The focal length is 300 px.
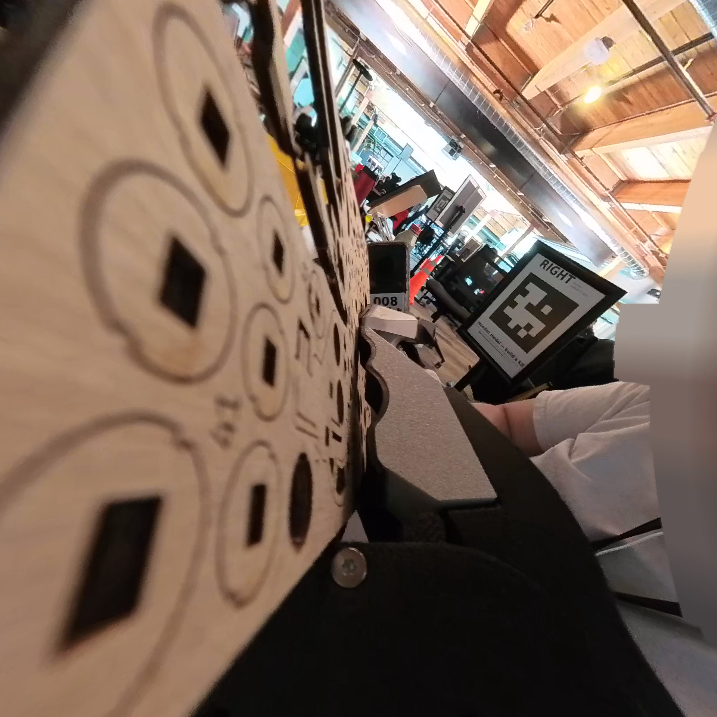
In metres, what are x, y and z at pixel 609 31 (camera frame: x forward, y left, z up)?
(2.881, -2.401, 3.127)

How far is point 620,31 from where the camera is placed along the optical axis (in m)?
2.801

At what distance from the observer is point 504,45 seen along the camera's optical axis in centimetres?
441.6

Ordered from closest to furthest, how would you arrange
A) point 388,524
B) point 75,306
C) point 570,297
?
point 75,306 < point 388,524 < point 570,297

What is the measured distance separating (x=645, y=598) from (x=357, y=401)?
0.972 feet

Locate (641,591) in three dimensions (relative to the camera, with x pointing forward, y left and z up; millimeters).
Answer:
(239, -225, -185)

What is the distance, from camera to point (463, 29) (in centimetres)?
414.9

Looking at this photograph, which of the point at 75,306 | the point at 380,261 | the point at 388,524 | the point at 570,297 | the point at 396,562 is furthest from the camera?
the point at 570,297

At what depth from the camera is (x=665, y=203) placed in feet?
14.204

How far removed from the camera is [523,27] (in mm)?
3976

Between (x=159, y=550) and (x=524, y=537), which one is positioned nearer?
(x=159, y=550)

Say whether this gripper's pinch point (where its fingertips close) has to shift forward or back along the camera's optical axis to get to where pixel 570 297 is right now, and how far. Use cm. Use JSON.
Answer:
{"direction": "forward", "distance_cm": 53.7}

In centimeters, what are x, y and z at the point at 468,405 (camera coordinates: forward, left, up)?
(8.9, -3.2, -1.4)

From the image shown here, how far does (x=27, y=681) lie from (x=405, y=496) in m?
0.058

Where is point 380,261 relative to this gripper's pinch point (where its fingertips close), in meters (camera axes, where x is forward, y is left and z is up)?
(0.137, -0.022, 0.079)

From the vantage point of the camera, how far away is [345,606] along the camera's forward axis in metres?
0.046

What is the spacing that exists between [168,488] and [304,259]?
0.049 meters

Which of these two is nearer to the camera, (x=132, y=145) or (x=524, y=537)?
(x=132, y=145)

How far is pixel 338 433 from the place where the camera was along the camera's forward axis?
8.3 cm

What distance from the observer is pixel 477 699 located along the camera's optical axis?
0.124 ft

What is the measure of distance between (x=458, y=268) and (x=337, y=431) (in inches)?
129.25

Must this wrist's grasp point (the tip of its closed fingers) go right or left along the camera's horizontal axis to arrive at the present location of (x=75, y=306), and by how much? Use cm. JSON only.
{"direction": "left", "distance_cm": 2.4}

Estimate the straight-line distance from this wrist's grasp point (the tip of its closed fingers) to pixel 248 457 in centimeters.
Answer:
11.3

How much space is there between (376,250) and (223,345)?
0.269m

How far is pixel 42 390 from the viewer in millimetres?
24

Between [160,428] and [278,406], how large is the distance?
0.022 m

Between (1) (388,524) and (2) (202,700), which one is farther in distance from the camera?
(1) (388,524)
